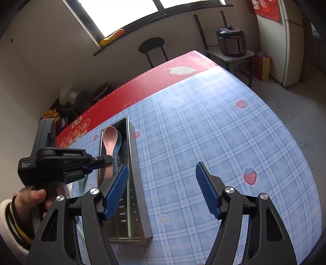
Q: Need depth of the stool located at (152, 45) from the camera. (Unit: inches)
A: 35.9 in
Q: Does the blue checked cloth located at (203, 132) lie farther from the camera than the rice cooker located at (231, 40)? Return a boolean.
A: false
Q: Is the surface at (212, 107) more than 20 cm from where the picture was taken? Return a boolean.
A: true
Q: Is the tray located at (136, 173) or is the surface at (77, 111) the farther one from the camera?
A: the surface at (77, 111)
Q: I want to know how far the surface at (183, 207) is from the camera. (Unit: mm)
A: 181 mm
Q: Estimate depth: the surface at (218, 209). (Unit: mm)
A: 62 mm
